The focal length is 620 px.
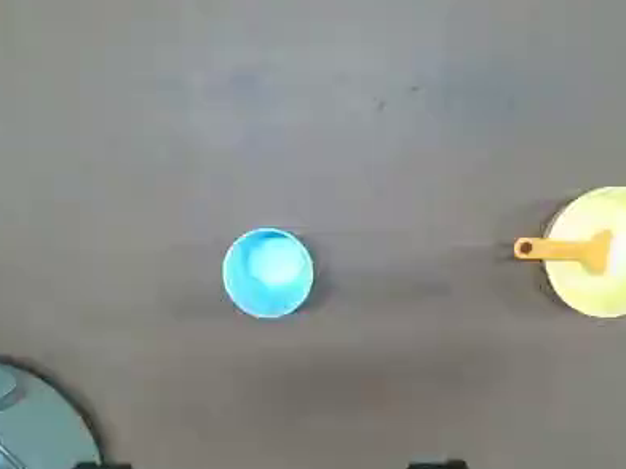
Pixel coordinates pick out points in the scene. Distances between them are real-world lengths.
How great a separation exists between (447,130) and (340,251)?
0.152m

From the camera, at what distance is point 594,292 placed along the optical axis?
0.590 metres

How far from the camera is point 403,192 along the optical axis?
23.42 inches

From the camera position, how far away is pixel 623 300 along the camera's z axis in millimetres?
570

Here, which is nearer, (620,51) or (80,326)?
(620,51)

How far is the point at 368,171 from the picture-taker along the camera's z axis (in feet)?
1.947

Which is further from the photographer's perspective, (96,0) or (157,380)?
(157,380)

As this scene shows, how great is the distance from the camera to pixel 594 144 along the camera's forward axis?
1.924ft

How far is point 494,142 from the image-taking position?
0.588 m

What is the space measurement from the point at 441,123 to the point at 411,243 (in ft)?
0.380

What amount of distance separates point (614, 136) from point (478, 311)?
208mm

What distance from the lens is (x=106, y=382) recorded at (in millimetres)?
622

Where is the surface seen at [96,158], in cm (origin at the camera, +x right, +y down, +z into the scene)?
(-20.7, -7.2, 59.7)

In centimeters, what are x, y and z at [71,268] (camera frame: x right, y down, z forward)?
(-23.9, 3.4, 61.0)

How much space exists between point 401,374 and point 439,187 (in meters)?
0.189

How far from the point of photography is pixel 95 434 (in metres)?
0.629
